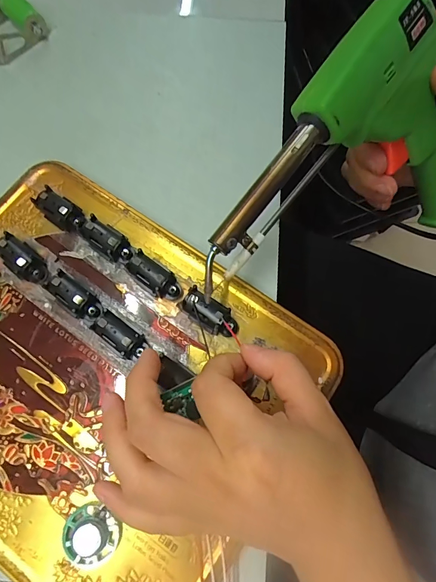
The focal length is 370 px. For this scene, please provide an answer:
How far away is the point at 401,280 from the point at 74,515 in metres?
0.426

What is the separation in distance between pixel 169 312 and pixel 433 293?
1.245 ft

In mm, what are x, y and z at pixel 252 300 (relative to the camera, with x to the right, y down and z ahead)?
(21, 6, 220)

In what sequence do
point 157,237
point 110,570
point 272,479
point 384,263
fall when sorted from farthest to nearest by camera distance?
point 384,263, point 157,237, point 110,570, point 272,479

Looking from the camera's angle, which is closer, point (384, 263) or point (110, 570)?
point (110, 570)

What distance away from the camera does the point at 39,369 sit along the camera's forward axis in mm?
206

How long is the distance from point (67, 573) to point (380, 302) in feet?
1.371

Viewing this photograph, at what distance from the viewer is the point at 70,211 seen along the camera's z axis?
0.727ft

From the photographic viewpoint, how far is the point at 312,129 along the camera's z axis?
188mm

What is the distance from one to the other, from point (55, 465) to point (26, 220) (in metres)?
0.147

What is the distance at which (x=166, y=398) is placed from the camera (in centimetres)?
17.8

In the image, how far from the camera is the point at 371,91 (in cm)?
18.7

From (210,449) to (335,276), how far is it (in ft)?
1.196

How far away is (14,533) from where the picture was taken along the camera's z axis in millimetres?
185

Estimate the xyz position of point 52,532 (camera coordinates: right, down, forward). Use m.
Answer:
(-0.084, 0.122, 0.185)

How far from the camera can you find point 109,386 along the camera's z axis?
0.672 feet

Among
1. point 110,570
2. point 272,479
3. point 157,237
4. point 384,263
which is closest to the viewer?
point 272,479

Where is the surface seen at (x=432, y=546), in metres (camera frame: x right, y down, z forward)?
(0.162, 0.192, 0.276)

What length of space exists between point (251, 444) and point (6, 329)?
15.7 centimetres

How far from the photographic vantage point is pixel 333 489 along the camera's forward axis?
0.484 ft

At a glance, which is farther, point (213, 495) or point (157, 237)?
point (157, 237)

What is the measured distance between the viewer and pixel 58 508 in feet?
0.615
